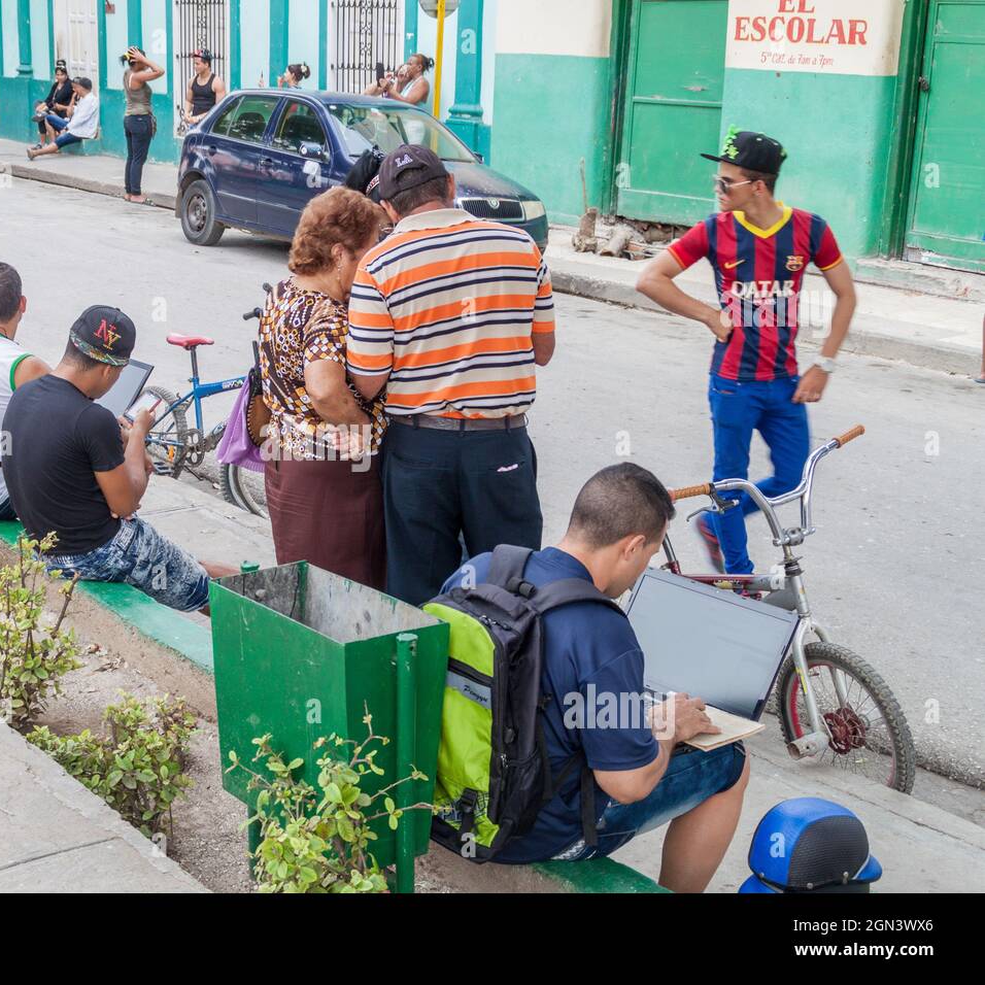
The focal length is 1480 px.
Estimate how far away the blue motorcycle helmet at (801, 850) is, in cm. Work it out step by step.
Edge pixels: (747, 865), (880, 863)
True size ≈ 27.2 cm
Apparent size = sqrt((880 - 747)^2 + (865 - 863)^2) = 133 px
Distance = focal length * true size / apparent size = 1480 * 27.2 / 133 = 302.7 cm
